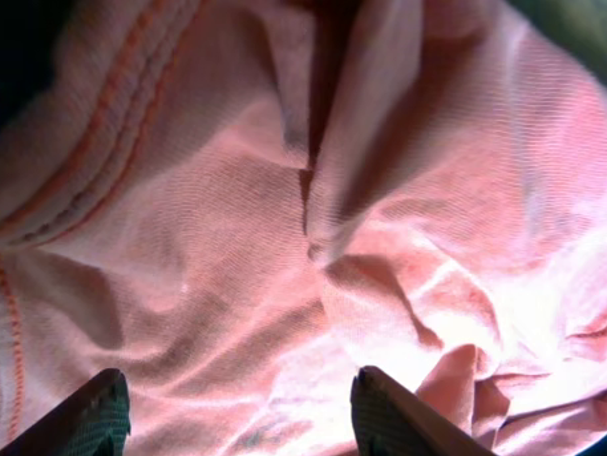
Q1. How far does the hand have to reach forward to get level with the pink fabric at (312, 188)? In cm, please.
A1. 1.8 centimeters

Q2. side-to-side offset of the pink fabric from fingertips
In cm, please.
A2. Right by 1.7 centimeters

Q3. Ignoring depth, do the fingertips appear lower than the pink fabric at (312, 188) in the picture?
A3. Yes

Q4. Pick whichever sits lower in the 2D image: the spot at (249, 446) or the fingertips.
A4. The spot at (249, 446)

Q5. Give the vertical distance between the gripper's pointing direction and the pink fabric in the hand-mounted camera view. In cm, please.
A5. Up by 4.1 centimeters

